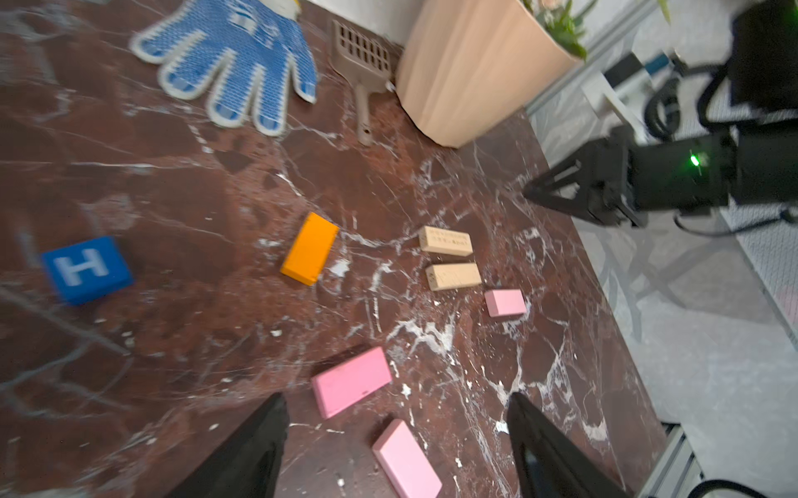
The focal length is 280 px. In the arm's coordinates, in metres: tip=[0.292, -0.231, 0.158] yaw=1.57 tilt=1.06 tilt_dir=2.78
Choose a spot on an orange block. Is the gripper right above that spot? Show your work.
Orange block: pixel (303, 265)
Spot straight below the gripper: (285, 409)
Offset right in the picture: about -0.007 m (measured parallel to the ground, though from here the point appears right of the landing spot)
Offset up in the picture: about 0.101 m
Picture right, in the arm's axes = (cos(yaw), sin(yaw)) = (cos(1.57), sin(1.57)) = (0.001, 1.000)
Picture up, in the arm's axes = (-sin(yaw), cos(yaw)) = (-1.000, 0.001)
Move = offset right * picture right + offset up * picture up = -0.007 * (0.001, 1.000) + 0.101 * (-1.000, 0.001) = (-0.101, -0.007) m
Target = tip + move = (0.292, -0.231) + (-0.101, -0.007) = (0.191, -0.238) m
Length of the move = sqrt((-0.101)^2 + (-0.007)^2) = 0.101 m
Lined up (within 0.02 m)? 0.101 >= 0.02, so no
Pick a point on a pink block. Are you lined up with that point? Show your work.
Pink block: pixel (403, 460)
Spot straight below the gripper: (285, 409)
Offset right in the picture: about 0.093 m
Offset up in the picture: about -0.035 m
Picture right, in the arm's axes = (cos(yaw), sin(yaw)) = (cos(1.57), sin(1.57)) = (0.001, 1.000)
Picture up, in the arm's axes = (-sin(yaw), cos(yaw)) = (-1.000, 0.001)
Move = offset right * picture right + offset up * picture up = 0.093 * (0.001, 1.000) + (-0.035) * (-1.000, 0.001) = (0.035, 0.093) m
Target = tip + move = (0.292, -0.231) + (0.035, 0.093) = (0.327, -0.138) m
Length of the move = sqrt(0.035^2 + 0.093^2) = 0.099 m
Lined up (within 0.02 m)? 0.099 >= 0.02, so no
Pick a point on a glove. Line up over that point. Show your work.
Glove: pixel (239, 40)
Spot straight below the gripper: (285, 409)
Offset right in the picture: about -0.108 m
Offset up in the picture: about 0.322 m
Picture right, in the arm's axes = (cos(yaw), sin(yaw)) = (cos(1.57), sin(1.57)) = (0.001, 1.000)
Picture up, in the arm's axes = (-sin(yaw), cos(yaw)) = (-1.000, 0.001)
Move = offset right * picture right + offset up * picture up = -0.108 * (0.001, 1.000) + 0.322 * (-1.000, 0.001) = (-0.322, -0.108) m
Target = tip + move = (0.292, -0.231) + (-0.322, -0.108) = (-0.030, -0.339) m
Length of the move = sqrt((-0.322)^2 + (-0.108)^2) = 0.340 m
Lined up before moving (within 0.02 m)? 0.340 >= 0.02, so no
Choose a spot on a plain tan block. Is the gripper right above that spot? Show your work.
Plain tan block: pixel (442, 241)
Spot straight below the gripper: (285, 409)
Offset right in the picture: about 0.150 m
Offset up in the picture: about 0.168 m
Picture right, in the arm's axes = (cos(yaw), sin(yaw)) = (cos(1.57), sin(1.57)) = (0.001, 1.000)
Picture up, in the arm's axes = (-sin(yaw), cos(yaw)) = (-1.000, 0.001)
Move = offset right * picture right + offset up * picture up = 0.150 * (0.001, 1.000) + 0.168 * (-1.000, 0.001) = (-0.168, 0.150) m
Target = tip + move = (0.292, -0.231) + (-0.168, 0.150) = (0.124, -0.081) m
Length of the move = sqrt((-0.168)^2 + 0.150^2) = 0.225 m
Lined up (within 0.02 m)? 0.225 >= 0.02, so no
